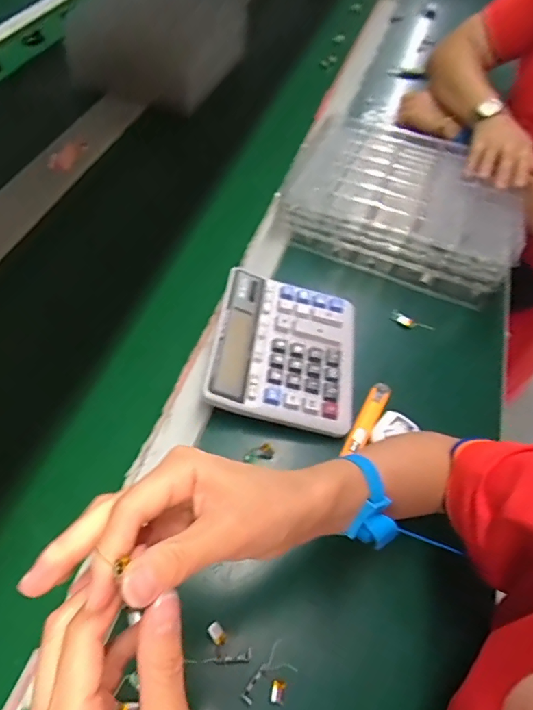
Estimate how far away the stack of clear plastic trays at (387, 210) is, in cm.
66.5
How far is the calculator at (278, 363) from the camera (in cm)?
51.7
